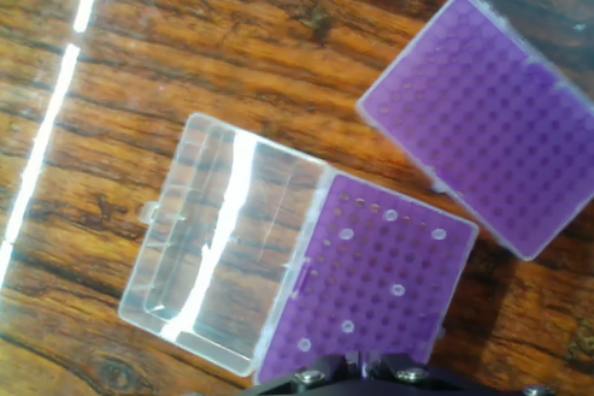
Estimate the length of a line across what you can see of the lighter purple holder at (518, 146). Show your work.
Actual size ≈ 12.3 cm
Edge pixels: (408, 47), (583, 207)
Apparent size = √((583 − 408)² + (207 − 47)²) = 237 px
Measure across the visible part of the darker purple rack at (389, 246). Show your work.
Actual size ≈ 7.7 cm
Edge pixels: (300, 277), (437, 330)
Apparent size = √((437 − 300)² + (330 − 277)²) = 147 px
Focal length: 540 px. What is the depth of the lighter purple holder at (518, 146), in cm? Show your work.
Depth = focal length × actual size ÷ apparent size = 540 × 12.3 ÷ 237 = 28.0 cm
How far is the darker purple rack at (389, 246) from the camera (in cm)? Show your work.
Depth = focal length × actual size ÷ apparent size = 540 × 7.7 ÷ 147 = 28.3 cm
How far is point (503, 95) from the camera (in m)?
0.28
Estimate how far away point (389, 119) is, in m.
0.28
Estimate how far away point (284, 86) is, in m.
0.33
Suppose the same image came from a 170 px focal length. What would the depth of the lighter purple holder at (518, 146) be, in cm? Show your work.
Depth = focal length × actual size ÷ apparent size = 170 × 12.3 ÷ 237 = 8.8 cm
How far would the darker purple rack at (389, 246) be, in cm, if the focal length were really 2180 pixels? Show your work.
Depth = focal length × actual size ÷ apparent size = 2180 × 7.7 ÷ 147 = 114.2 cm
